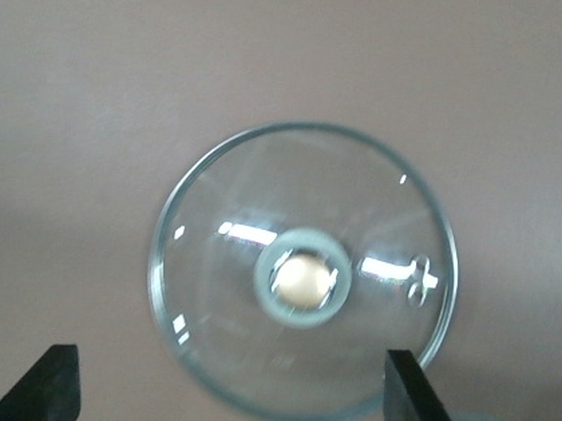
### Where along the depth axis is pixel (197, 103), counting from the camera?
Its depth is about 41.5 cm.

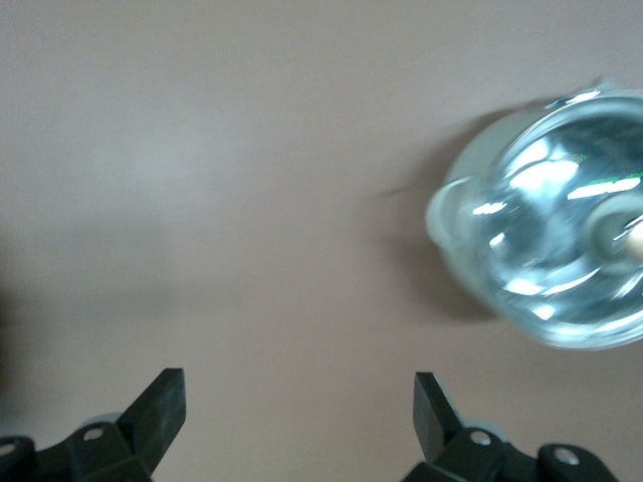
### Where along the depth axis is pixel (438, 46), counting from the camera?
Its depth is about 45.9 cm.

